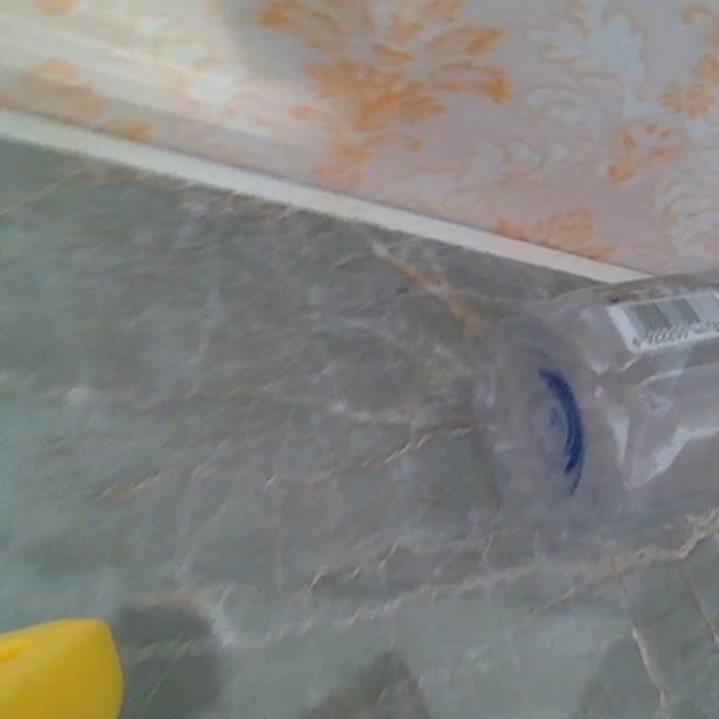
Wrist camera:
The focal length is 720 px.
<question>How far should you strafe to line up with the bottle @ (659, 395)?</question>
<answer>Right 40mm.</answer>
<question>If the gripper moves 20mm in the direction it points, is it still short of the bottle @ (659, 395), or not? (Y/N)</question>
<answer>Y.</answer>
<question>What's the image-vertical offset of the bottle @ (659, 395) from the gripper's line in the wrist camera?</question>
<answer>Up 8mm.</answer>
